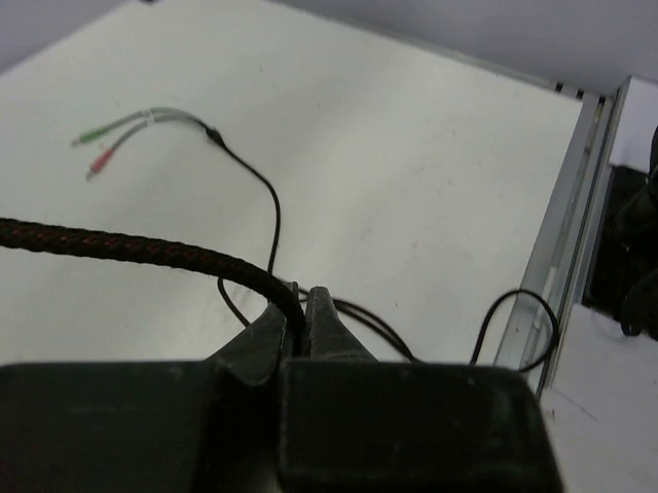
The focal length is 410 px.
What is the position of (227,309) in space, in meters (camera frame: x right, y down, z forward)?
(-0.085, 0.054, 0.366)

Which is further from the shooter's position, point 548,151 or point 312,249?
point 548,151

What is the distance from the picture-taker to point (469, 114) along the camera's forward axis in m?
0.516

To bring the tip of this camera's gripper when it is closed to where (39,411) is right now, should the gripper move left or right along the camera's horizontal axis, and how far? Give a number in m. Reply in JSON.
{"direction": "left", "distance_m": 0.018}

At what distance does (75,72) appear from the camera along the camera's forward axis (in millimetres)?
548

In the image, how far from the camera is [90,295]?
370 mm

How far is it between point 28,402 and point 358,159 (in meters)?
0.457

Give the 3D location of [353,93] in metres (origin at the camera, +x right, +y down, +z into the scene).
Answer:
(0.042, -0.208, 0.534)

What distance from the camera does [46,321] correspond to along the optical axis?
13.98 inches

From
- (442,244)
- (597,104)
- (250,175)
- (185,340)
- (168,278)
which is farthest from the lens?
(597,104)

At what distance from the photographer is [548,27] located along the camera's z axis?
55.3cm

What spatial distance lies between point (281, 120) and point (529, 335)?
0.365 m

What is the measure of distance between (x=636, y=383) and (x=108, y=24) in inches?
31.50

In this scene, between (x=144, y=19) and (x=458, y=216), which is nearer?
(x=458, y=216)

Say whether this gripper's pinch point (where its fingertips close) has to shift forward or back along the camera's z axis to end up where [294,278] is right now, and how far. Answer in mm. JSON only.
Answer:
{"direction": "forward", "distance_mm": 235}

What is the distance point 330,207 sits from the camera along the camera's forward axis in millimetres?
430

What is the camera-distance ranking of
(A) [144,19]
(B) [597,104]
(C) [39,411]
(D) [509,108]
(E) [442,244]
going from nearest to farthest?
(C) [39,411]
(E) [442,244]
(D) [509,108]
(B) [597,104]
(A) [144,19]

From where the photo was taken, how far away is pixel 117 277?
1.250ft

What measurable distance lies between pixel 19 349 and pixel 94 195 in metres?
0.171

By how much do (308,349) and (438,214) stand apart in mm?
367

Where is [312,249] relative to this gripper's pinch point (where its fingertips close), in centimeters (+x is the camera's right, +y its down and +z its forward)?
(-0.4, -1.8, 25.3)

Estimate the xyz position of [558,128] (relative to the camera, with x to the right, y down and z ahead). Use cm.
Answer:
(30.1, -15.4, 50.6)

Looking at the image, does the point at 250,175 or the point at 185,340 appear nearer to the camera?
the point at 185,340

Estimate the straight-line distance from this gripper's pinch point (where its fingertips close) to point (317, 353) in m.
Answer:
0.066

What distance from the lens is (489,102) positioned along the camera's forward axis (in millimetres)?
530

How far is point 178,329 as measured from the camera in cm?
35.4
